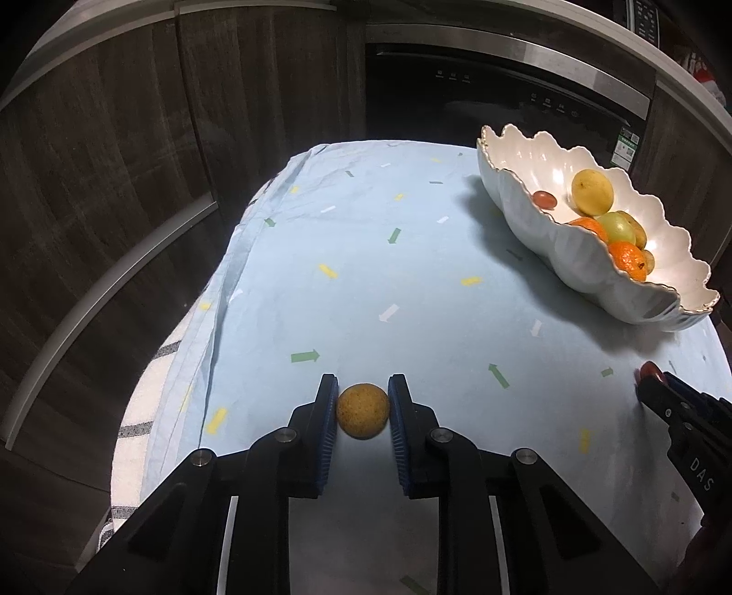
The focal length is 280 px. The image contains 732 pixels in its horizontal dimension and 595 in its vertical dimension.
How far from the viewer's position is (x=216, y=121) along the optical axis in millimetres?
310

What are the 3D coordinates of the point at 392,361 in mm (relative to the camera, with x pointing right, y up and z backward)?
(15, -24, -138)

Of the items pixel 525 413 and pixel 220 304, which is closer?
pixel 525 413

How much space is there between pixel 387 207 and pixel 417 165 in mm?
108

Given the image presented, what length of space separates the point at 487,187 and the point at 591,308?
0.413 feet

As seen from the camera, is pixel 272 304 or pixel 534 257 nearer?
pixel 272 304

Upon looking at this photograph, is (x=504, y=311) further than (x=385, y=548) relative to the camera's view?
Yes

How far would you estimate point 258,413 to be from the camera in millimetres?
119

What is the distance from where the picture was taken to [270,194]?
23.1 cm

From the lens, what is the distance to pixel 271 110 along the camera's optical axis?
38.2 centimetres

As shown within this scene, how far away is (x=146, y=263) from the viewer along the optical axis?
32.3cm

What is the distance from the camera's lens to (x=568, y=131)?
0.329 metres

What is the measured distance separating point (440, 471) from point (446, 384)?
0.070 m

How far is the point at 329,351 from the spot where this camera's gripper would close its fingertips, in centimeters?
2.5

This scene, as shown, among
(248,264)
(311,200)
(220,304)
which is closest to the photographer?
(220,304)

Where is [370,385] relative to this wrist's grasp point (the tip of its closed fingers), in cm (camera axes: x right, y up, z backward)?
(0.4, 0.5, 2.0)

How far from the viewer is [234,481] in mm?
60

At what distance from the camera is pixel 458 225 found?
0.213 metres

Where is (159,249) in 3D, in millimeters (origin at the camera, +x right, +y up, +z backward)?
(-302, 94, -335)

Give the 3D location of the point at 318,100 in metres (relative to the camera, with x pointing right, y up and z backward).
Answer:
(-0.089, 0.434, -0.453)

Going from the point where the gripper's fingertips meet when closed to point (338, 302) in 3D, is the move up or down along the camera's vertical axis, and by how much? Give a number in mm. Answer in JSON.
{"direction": "up", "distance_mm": 40}

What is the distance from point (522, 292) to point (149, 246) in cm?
45.4

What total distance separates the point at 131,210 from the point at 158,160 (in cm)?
7.7

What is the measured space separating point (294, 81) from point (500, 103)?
385 mm

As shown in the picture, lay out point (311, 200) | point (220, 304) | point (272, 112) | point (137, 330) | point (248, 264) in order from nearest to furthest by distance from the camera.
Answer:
point (220, 304) → point (248, 264) → point (311, 200) → point (137, 330) → point (272, 112)

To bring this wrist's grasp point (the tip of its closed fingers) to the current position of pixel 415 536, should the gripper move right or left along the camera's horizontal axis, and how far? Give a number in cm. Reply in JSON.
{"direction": "right", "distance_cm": 2.2}

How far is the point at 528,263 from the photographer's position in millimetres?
188
